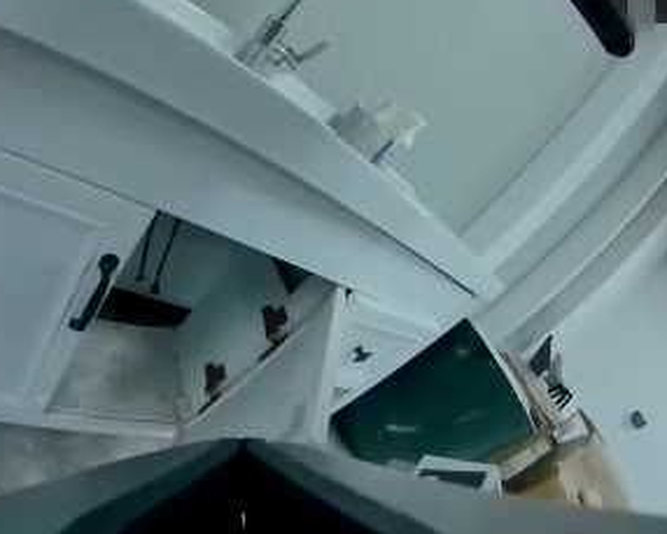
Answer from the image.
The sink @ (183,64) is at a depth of 18.9 centimeters.
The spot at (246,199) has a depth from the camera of 31.7 centimeters.
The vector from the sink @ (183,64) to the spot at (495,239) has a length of 163.9 centimeters.
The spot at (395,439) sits 118.6 centimeters from the camera.
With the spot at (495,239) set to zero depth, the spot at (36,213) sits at -137.8 centimeters.
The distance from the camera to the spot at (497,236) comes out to 160.3 centimeters.
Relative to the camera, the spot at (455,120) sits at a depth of 120.7 centimeters.
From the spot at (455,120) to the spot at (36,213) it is 128.4 centimeters.
